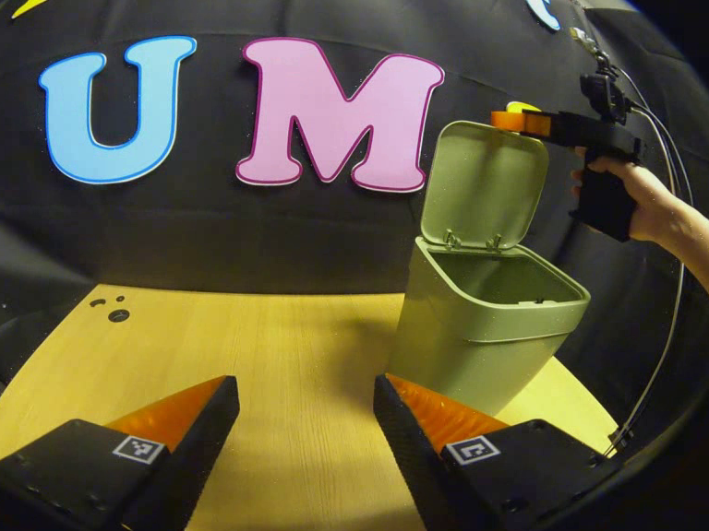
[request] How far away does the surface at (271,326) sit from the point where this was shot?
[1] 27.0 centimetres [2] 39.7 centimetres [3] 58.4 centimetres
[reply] [3] 58.4 centimetres
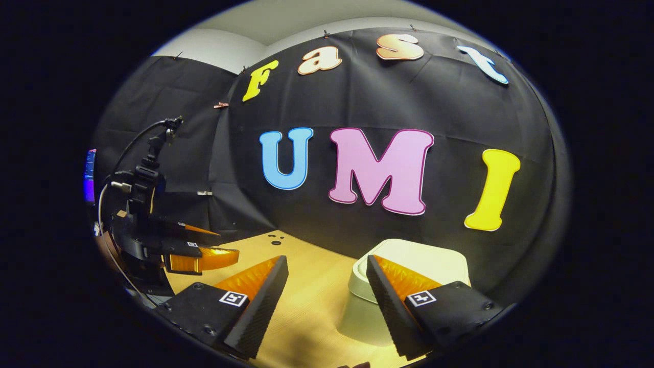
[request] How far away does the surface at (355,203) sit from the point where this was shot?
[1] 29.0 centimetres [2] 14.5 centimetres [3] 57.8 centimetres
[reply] [3] 57.8 centimetres
